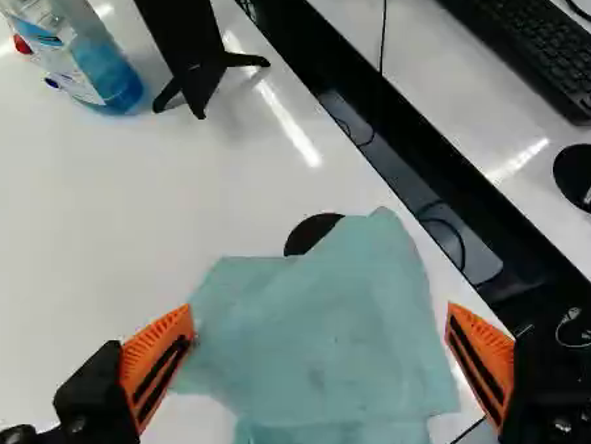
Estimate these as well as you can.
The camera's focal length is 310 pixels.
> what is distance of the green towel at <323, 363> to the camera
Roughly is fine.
~0.23 m.
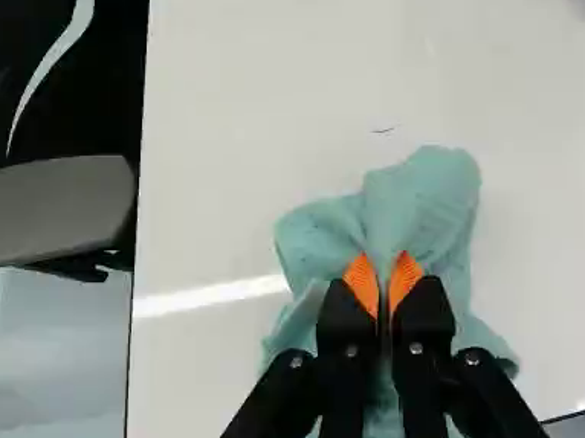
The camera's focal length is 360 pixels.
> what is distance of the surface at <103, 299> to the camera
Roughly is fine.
~1.17 m.
